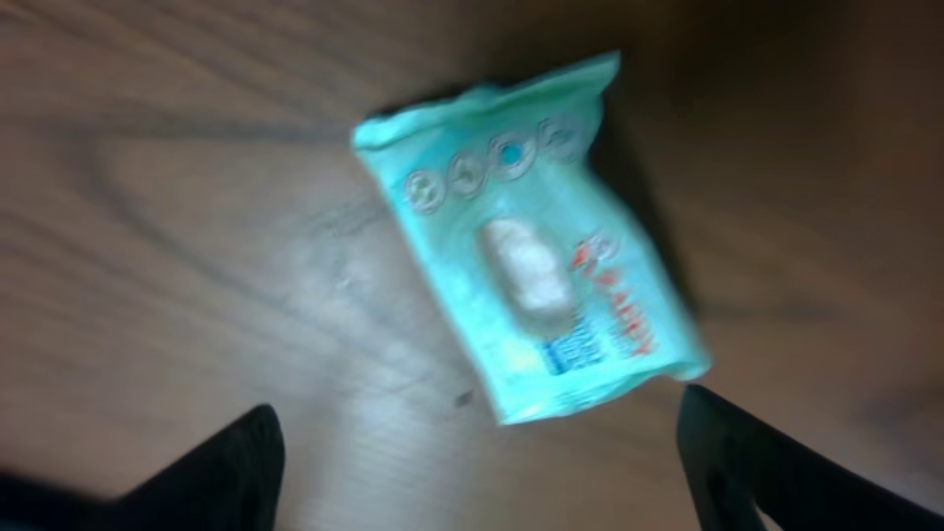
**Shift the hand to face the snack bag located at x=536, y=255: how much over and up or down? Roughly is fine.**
Right: 2 centimetres / up: 1 centimetre.

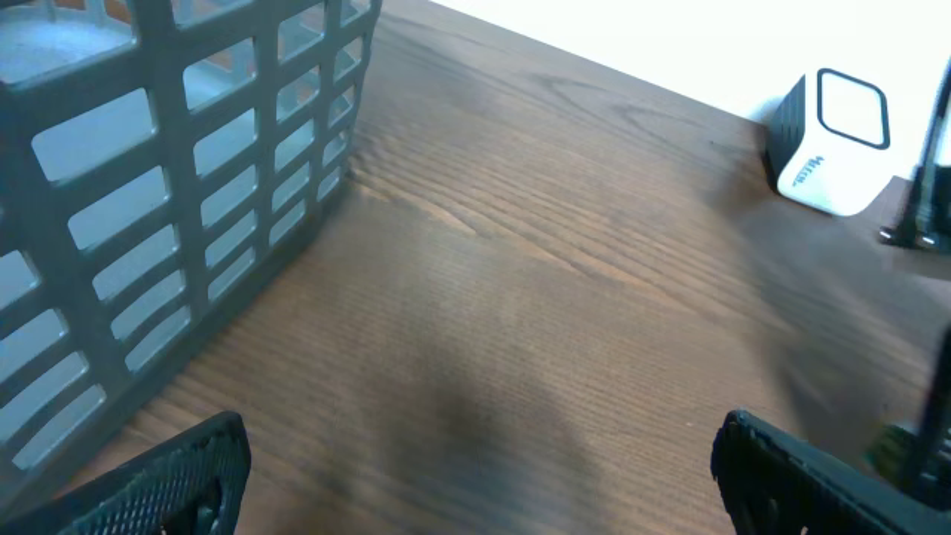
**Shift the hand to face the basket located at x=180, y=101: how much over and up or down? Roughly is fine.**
Left: 7 centimetres / up: 6 centimetres.

